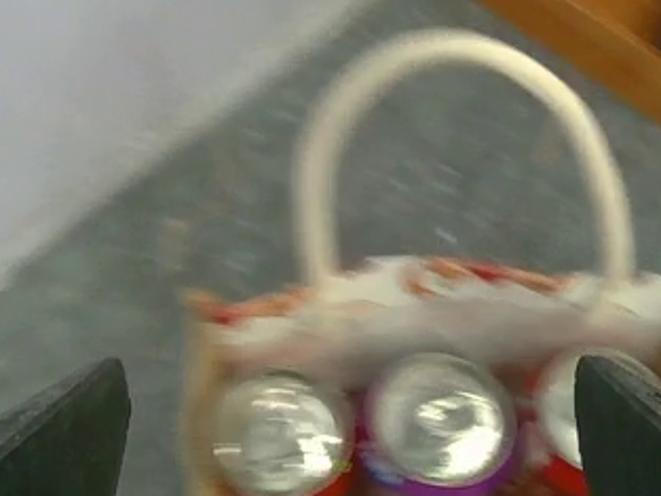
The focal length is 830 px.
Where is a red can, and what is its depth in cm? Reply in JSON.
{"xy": [284, 440], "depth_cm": 32.2}
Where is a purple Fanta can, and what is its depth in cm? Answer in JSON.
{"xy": [438, 418], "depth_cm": 32.8}
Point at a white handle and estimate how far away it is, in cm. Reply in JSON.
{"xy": [423, 49], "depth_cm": 25.9}
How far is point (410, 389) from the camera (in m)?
0.33
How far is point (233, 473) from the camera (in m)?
0.32
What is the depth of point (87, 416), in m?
0.13
